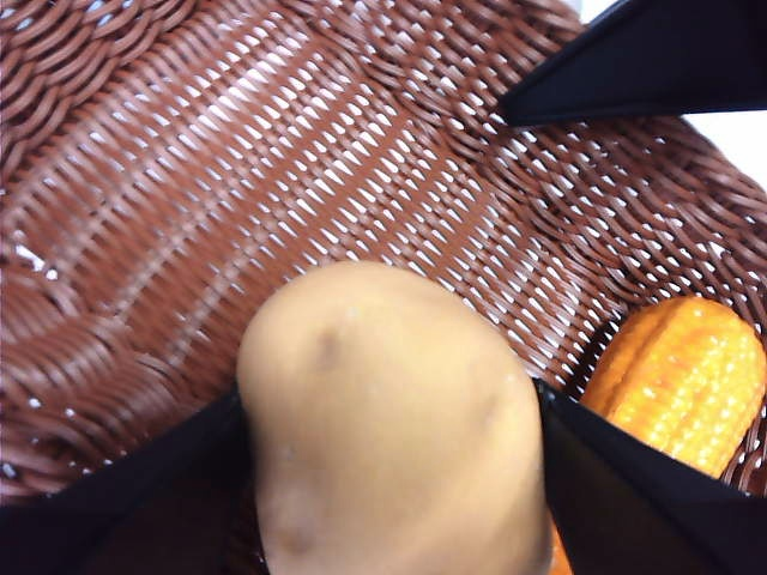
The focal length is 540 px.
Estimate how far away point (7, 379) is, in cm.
13.8
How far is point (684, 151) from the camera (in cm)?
19.1
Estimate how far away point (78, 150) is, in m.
0.184
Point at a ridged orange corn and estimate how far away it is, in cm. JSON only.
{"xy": [680, 377], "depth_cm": 17.8}
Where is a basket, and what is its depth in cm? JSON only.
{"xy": [320, 120], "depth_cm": 19.8}
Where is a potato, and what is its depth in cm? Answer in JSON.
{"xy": [390, 401], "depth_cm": 9.7}
